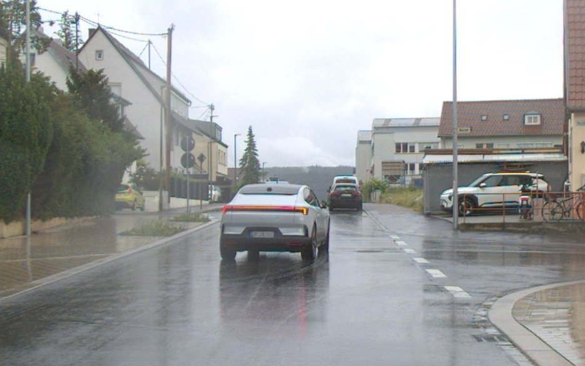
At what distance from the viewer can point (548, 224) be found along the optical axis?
3108 centimetres

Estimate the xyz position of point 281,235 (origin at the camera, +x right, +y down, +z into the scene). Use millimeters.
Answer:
(-205, 993, 20283)

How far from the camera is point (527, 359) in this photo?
8.92 metres

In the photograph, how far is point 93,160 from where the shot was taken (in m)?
34.2

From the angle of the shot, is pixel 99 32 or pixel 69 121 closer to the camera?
pixel 69 121

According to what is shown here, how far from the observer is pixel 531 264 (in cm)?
3338

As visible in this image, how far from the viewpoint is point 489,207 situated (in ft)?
126

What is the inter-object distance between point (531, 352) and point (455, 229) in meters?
22.8

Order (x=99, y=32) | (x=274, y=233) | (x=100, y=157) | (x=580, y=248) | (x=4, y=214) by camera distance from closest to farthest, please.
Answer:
(x=274, y=233) < (x=4, y=214) < (x=580, y=248) < (x=100, y=157) < (x=99, y=32)

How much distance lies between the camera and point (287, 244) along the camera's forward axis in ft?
66.8

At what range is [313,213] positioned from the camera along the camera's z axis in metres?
21.0

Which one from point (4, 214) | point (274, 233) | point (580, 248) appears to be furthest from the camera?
point (580, 248)

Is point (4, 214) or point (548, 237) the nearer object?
point (4, 214)

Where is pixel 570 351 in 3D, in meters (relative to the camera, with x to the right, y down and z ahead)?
(2.60, 1.50, 9.30)

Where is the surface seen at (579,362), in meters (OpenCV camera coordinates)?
(2.46, 1.47, 8.52)

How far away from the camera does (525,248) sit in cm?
3371

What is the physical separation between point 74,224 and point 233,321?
1642 cm

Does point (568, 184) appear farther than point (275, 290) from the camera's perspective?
Yes

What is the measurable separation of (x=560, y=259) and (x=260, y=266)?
14.0 metres

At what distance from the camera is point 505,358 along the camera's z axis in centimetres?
894

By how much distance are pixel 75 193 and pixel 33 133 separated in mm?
6517

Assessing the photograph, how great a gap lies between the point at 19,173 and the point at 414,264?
41.6 feet

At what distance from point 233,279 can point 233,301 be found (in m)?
0.41
